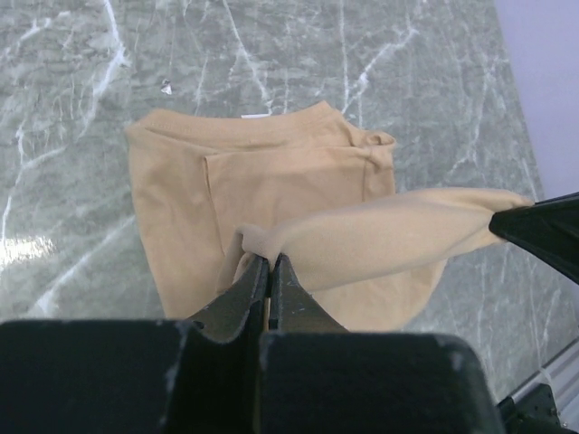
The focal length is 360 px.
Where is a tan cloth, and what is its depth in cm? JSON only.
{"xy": [288, 175], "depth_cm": 34.1}
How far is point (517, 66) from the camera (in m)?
0.62
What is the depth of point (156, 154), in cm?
27.9
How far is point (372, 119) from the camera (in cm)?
41.5
